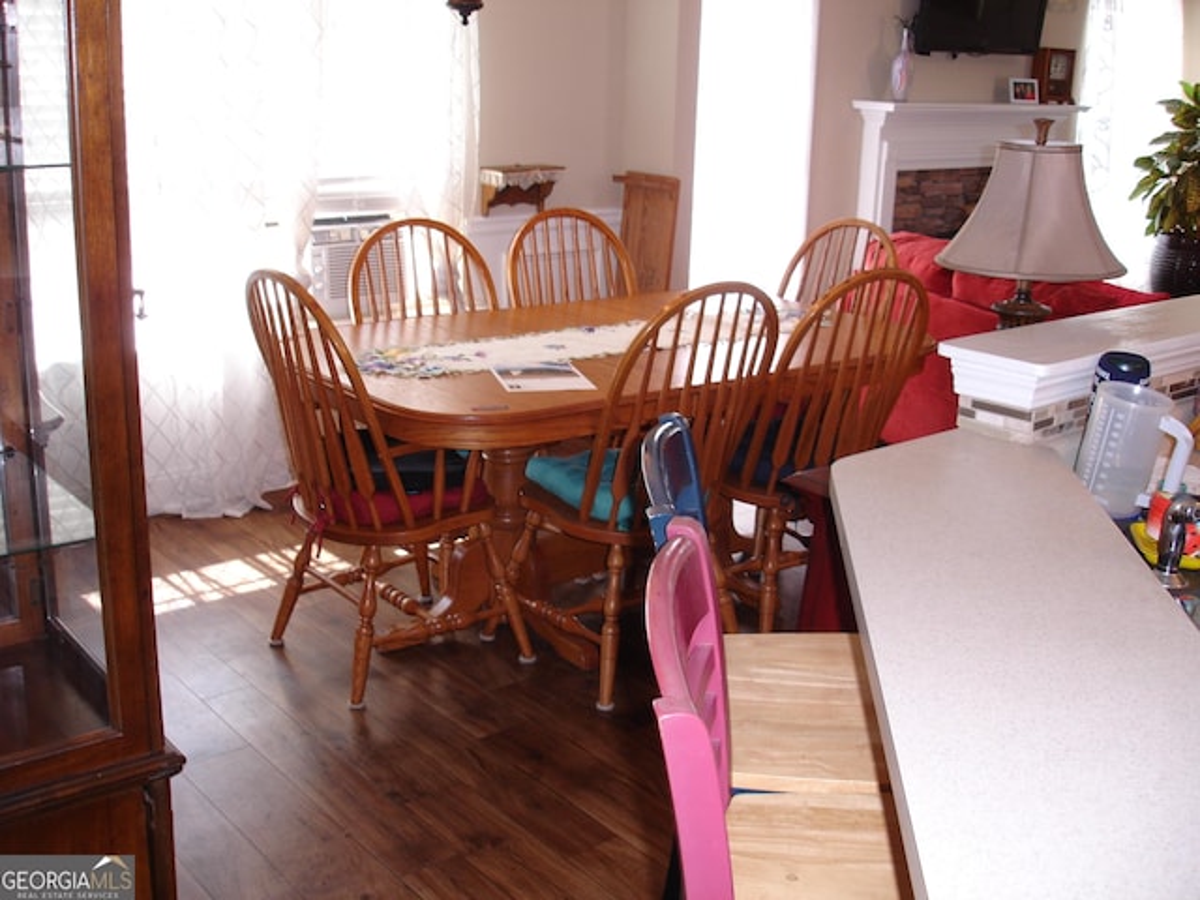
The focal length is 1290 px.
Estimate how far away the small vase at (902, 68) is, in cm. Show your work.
Opposite edges: (906, 27), (898, 101)
True size ≈ 32.4 cm
Apparent size = √((906 - 898)² + (101 - 27)²) = 74 px
Distance from the camera = focal length · true size / apparent size = 1290 · 32.4 / 74 = 564.8 cm
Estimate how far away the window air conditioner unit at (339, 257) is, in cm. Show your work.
Opposite edges: (380, 214), (335, 318)
True size ≈ 38.2 cm
Apparent size = √((380 - 335)² + (318 - 214)²) = 113 px
Distance from the camera = focal length · true size / apparent size = 1290 · 38.2 / 113 = 436.1 cm
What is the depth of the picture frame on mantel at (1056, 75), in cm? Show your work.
Opposite edges: (1053, 47), (1053, 104)
True size ≈ 28.0 cm
Apparent size = 104 - 47 = 57 px
Distance from the camera = focal length · true size / apparent size = 1290 · 28.0 / 57 = 633.7 cm
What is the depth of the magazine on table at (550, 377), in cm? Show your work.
Opposite edges: (496, 379), (586, 377)
True size ≈ 20.2 cm
Apparent size = √((586 - 496)² + (379 - 377)²) = 90 px
Distance from the camera = focal length · true size / apparent size = 1290 · 20.2 / 90 = 289.5 cm
